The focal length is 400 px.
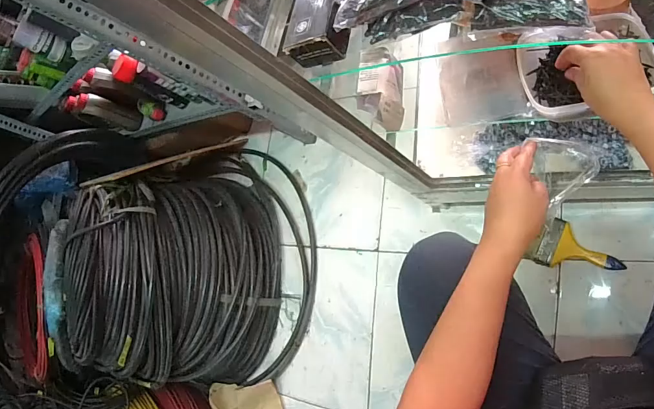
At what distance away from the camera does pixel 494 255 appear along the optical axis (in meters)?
0.350

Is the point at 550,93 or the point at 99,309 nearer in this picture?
the point at 550,93

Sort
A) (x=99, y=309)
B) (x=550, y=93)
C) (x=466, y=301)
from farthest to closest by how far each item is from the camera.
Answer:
1. (x=99, y=309)
2. (x=550, y=93)
3. (x=466, y=301)

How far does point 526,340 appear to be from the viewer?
0.396m

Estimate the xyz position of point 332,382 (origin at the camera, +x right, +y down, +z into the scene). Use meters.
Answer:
(-0.004, 0.442, 0.936)

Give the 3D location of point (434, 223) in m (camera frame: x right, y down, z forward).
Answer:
(0.237, 0.041, 0.862)

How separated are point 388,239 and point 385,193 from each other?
0.365ft

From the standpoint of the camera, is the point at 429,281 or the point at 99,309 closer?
the point at 429,281

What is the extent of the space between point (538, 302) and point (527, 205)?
44.5 cm

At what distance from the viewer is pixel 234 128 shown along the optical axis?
4.195 feet

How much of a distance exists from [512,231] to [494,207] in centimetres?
4.2

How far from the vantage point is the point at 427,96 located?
2.508 feet

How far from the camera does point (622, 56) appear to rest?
29.8cm

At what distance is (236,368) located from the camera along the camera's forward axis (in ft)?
3.457

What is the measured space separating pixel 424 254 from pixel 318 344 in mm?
614

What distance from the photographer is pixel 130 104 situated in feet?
3.646

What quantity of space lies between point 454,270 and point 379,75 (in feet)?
0.929

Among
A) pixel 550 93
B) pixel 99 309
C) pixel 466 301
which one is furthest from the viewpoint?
pixel 99 309

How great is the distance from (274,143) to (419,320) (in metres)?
0.867

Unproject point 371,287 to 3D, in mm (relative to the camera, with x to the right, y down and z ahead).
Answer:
(104, 196, 930)

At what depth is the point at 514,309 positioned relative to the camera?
0.404m

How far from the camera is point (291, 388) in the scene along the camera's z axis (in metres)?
1.008

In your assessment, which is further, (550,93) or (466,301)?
(550,93)
